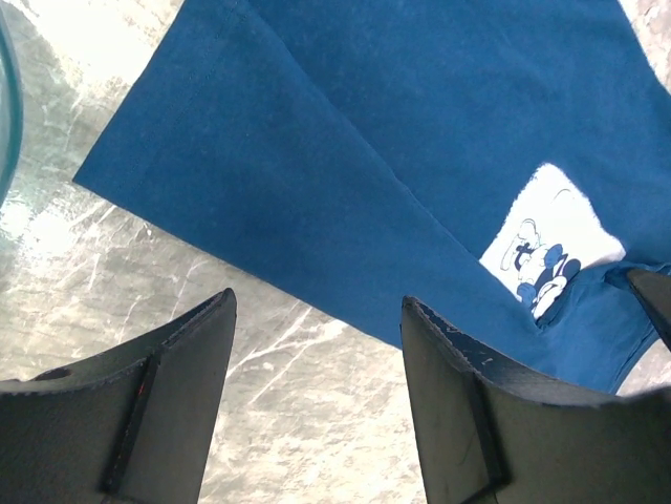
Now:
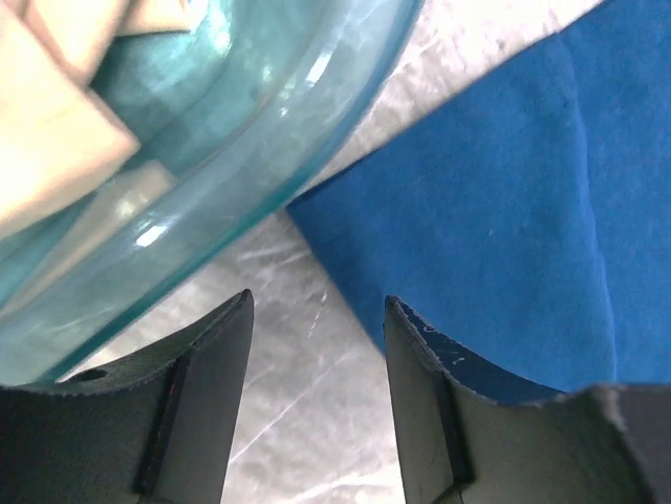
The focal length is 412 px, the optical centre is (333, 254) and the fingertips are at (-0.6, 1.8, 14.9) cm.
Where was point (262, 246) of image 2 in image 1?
[78, 213]
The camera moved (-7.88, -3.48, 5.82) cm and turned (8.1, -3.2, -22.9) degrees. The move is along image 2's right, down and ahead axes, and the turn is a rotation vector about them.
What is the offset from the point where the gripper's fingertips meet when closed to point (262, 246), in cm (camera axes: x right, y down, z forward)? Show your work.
Same point in image 1: (78, 213)
Lens distortion: small
Without the rotation = (78, 213) rotated by (-8.1, 3.2, 22.9) degrees = (136, 183)
Shift in x = 136 − 262 = -126 px
Pixels from centre = 136 − 333 = -197 px
Depth = (focal length × move right − pixels from centre × move ahead) / shift = (412 × (-7.88) − (-197) × 5.82) / (-126) = (-3246.56 − (-1146.54)) / (-126) = -2100.02 / (-126) = 16.7 cm
Right of the camera = (x − centre x) × depth / focal length = (262 − 333) × 16.7 / 412 = -2.9 cm
Down from the camera = (y − centre y) × depth / focal length = (246 − 254) × 16.7 / 412 = -0.3 cm
From the fingertips = (right, down, depth) − fingertips = (-2.9, -0.3, 16.7) − (-0.6, 1.8, 14.9) = (-2.3, -2.1, 1.8) cm
Between the fingers? no
